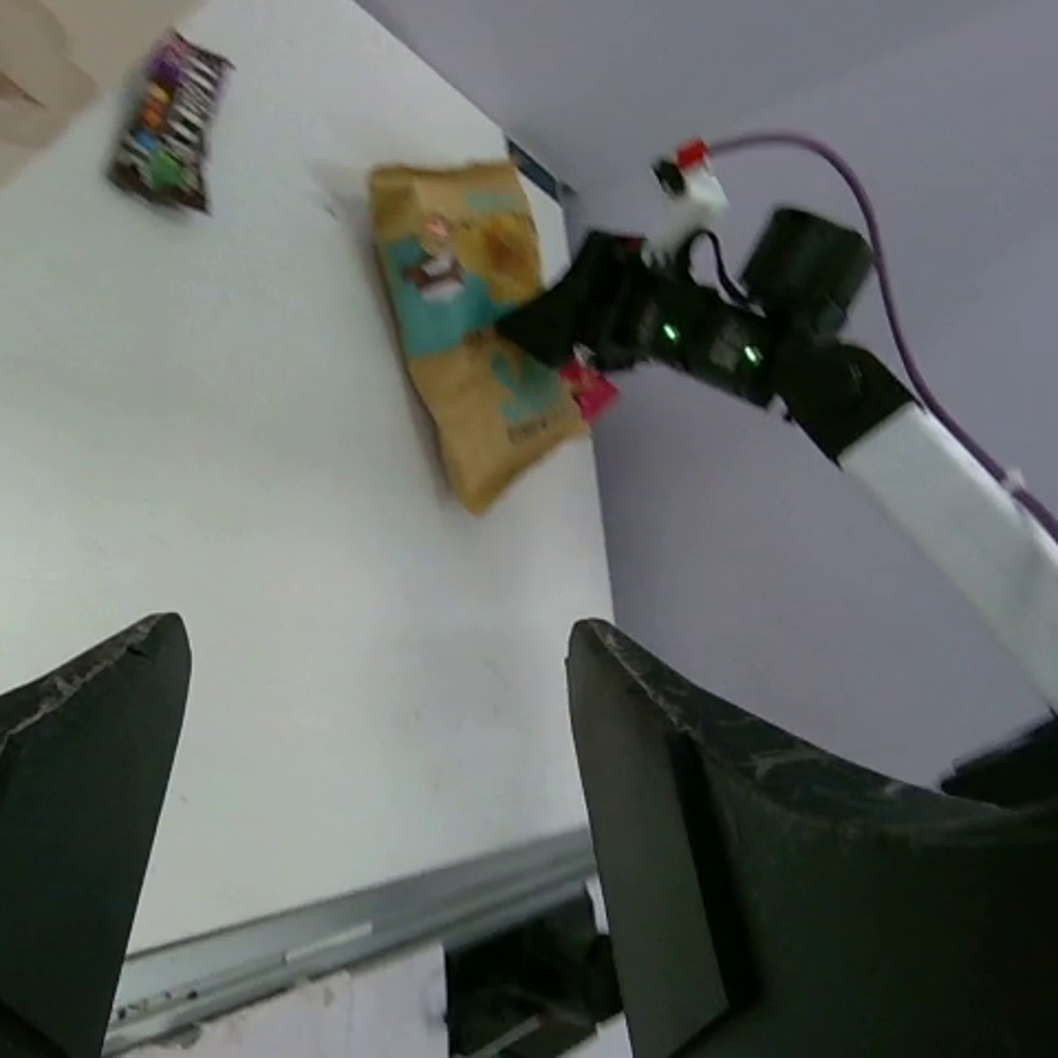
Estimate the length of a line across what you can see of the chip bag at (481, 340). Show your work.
Actual size ≈ 24.0 cm
Edge pixels: (439, 171), (515, 477)
Size in pixels = √((515 − 439)² + (477 − 171)²) = 315 px
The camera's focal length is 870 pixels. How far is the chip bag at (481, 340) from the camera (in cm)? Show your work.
Distance from the camera = focal length × actual size ÷ size in pixels = 870 × 24.0 ÷ 315 = 66.3 cm
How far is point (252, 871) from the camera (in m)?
0.482
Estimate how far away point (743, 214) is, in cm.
90.6
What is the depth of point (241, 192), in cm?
57.7
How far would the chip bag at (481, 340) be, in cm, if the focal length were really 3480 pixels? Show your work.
Distance from the camera = focal length × actual size ÷ size in pixels = 3480 × 24.0 ÷ 315 = 265.1 cm
